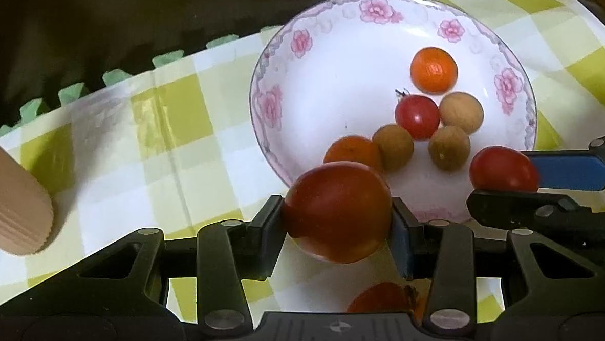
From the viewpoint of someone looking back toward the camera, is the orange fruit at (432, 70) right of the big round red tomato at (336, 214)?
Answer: no
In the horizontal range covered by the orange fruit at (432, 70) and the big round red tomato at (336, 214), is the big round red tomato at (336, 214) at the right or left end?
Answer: left
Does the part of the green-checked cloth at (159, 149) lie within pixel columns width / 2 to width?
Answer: no
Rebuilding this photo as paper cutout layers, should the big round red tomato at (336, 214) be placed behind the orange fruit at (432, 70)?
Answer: no
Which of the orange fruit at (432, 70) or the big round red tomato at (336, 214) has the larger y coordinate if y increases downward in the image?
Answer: the big round red tomato
